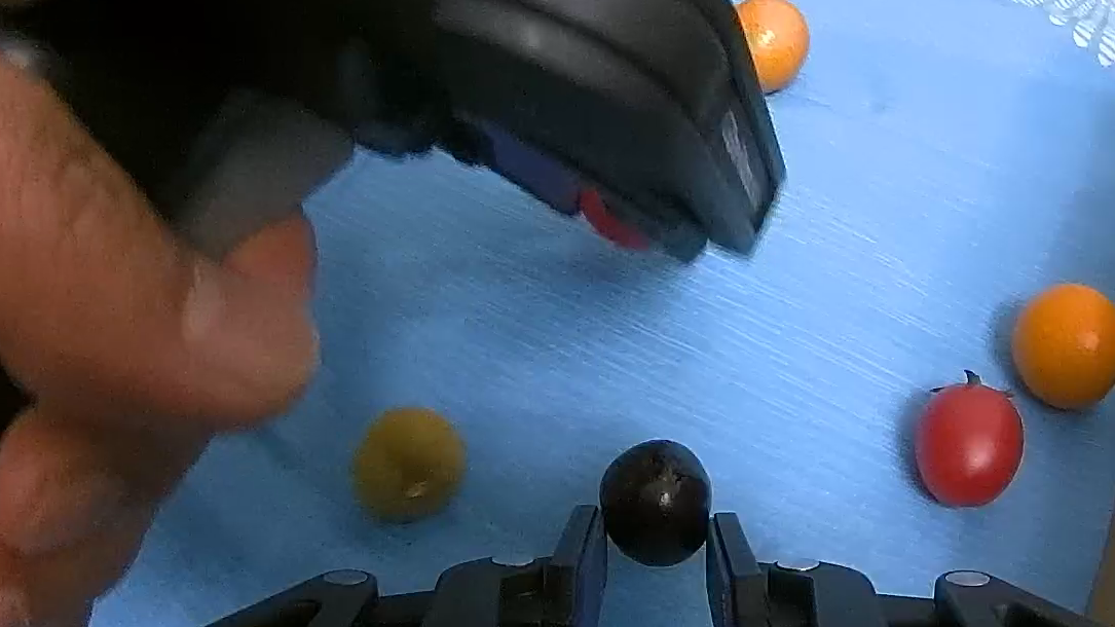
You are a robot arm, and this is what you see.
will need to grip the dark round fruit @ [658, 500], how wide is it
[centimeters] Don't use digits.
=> two centimetres
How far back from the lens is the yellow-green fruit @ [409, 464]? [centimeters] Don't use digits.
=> eighteen centimetres
